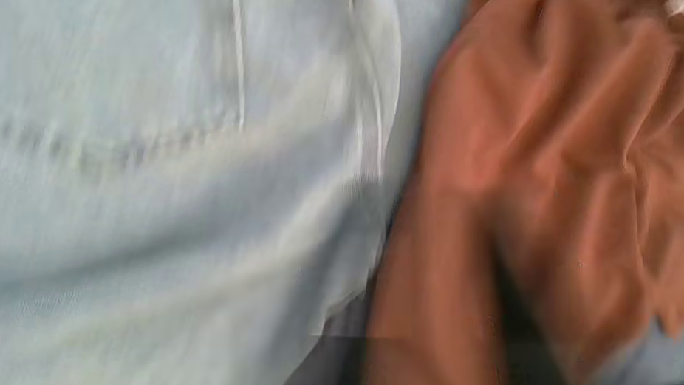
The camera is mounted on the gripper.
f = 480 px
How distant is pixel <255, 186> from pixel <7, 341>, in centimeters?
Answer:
13.5 cm
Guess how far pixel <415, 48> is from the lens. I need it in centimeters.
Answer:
27.8 cm
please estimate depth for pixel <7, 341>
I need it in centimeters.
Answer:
24.0 cm
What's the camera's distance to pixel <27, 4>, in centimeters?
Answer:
22.2 cm
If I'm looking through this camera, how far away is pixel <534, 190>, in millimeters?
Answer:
325 mm
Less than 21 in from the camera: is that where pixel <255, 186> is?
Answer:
yes
